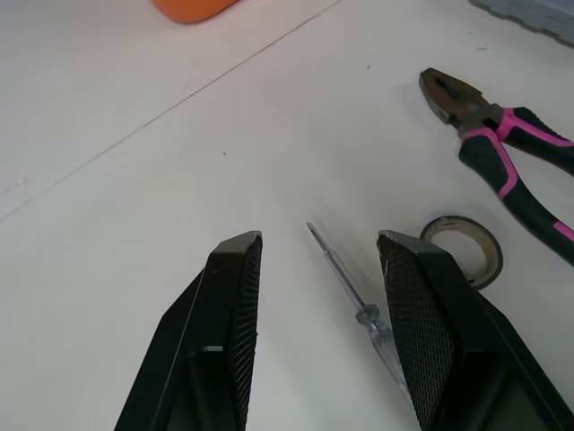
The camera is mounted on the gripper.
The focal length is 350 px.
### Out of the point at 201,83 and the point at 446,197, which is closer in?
point at 446,197

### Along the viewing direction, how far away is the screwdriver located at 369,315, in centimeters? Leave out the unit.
18.7

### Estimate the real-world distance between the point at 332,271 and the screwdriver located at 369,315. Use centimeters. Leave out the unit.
3.4

